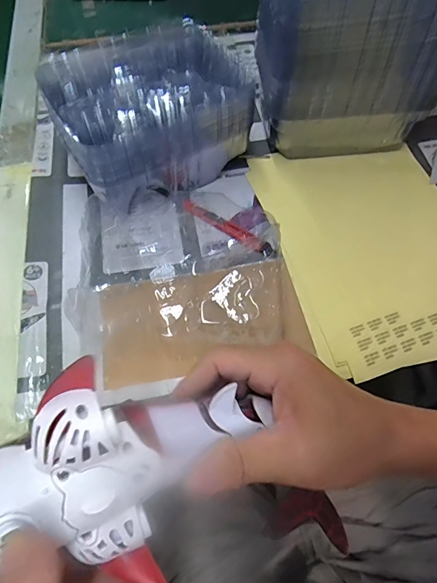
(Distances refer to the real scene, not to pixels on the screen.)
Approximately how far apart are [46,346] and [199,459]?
23.5 centimetres

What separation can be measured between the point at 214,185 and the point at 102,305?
0.683ft

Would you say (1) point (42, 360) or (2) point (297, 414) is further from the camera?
(1) point (42, 360)

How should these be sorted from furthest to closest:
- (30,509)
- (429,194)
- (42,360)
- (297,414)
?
(429,194) → (42,360) → (297,414) → (30,509)

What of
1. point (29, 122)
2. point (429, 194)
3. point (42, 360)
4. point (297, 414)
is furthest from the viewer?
point (29, 122)

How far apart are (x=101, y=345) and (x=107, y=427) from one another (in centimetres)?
21.3

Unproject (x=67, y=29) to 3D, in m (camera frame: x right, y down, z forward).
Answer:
(-0.254, -0.440, 0.668)

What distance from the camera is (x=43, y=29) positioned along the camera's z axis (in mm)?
668

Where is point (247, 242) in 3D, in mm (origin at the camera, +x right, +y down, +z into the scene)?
(32, -56, 449)

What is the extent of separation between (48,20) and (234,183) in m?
0.484

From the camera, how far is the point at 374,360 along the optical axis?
0.379 meters

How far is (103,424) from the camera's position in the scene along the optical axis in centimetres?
19.0

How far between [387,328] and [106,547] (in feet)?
1.014

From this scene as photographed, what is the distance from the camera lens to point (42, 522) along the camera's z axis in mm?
180

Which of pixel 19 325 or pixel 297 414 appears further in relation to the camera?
pixel 19 325

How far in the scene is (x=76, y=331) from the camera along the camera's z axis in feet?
1.302

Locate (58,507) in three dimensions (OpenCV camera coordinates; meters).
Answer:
(-0.074, 0.099, 0.183)

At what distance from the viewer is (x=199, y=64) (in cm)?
49.7

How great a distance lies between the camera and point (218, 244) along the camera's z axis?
0.451 m

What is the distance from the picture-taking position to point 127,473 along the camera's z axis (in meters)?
0.196

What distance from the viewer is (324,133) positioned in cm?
48.0

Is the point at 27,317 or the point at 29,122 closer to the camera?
the point at 27,317

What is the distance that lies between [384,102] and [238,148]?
17.3cm
